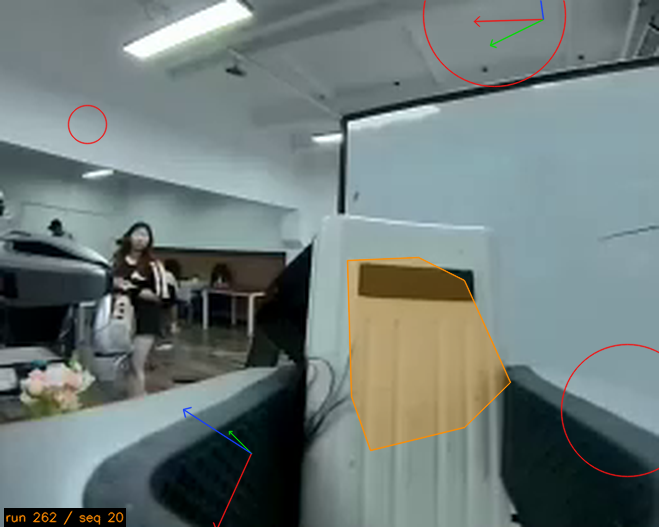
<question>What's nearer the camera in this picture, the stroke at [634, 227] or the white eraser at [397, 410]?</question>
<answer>white eraser</answer>
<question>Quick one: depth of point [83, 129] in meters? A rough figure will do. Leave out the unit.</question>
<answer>4.0</answer>
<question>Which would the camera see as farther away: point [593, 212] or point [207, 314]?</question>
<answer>point [207, 314]</answer>
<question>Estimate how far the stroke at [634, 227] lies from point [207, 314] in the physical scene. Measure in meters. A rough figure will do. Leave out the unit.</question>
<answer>6.5</answer>
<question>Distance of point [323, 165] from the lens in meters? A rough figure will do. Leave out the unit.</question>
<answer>5.6</answer>
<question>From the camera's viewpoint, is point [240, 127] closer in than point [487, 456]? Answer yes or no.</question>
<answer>no</answer>
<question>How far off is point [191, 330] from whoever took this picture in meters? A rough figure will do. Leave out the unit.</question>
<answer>6.4</answer>
